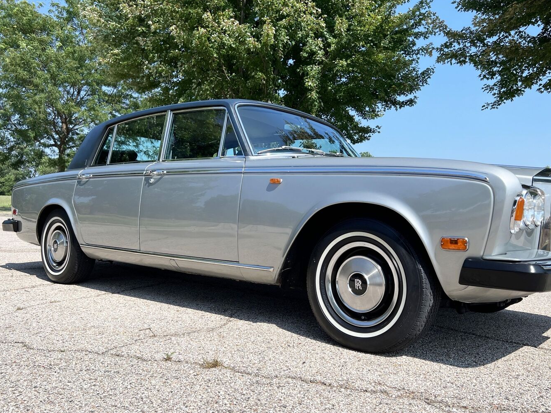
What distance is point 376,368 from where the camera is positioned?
253cm

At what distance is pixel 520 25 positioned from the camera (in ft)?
34.8

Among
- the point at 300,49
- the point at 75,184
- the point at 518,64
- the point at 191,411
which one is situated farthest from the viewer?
the point at 300,49

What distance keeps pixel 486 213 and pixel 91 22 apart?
1395cm

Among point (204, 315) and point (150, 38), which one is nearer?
point (204, 315)

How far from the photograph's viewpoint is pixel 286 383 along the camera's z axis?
2.29m

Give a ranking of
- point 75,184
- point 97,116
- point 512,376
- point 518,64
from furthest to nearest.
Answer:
point 97,116 → point 518,64 → point 75,184 → point 512,376

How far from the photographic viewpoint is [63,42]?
78.4 ft

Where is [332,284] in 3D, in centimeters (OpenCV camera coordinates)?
(37, 51, 297)

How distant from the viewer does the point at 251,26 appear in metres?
11.7

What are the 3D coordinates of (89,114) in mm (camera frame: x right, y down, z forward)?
(-9054, -4506, 22958)

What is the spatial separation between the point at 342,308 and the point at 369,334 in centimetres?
24

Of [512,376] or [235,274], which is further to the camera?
[235,274]

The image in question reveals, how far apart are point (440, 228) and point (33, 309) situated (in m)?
3.19

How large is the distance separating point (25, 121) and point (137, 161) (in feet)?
71.0

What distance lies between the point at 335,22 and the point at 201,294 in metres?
10.5

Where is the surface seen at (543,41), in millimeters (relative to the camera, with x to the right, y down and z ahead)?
(6530, -4025, 10967)

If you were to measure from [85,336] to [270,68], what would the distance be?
10139 millimetres

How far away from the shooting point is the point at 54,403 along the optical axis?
2.07 m

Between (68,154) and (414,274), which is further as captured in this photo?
(68,154)

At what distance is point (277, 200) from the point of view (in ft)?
10.4

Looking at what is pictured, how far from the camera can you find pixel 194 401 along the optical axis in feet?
6.84

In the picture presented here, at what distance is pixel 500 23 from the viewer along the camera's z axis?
34.0 ft
